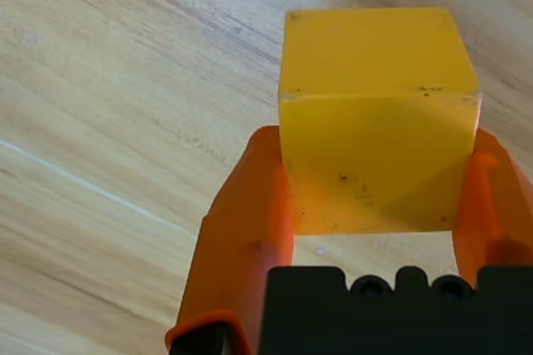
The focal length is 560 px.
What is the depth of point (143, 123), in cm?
24.0
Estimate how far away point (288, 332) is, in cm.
7.2
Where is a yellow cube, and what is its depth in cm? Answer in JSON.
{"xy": [378, 94], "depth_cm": 11.6}
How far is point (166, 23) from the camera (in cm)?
22.2
